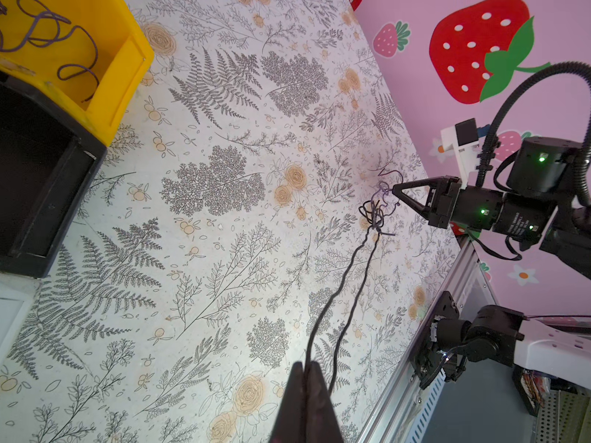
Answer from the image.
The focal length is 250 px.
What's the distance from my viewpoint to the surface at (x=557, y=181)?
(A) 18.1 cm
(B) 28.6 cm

(B) 28.6 cm

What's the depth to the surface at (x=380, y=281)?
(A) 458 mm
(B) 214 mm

(A) 458 mm

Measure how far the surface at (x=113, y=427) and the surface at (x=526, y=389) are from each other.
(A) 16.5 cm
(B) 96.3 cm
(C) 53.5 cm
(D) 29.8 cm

(B) 96.3 cm

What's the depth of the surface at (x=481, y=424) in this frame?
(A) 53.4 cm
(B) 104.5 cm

(A) 53.4 cm

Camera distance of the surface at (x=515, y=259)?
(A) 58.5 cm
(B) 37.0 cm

(A) 58.5 cm

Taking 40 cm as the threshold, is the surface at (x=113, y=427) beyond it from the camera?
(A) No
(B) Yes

(A) No

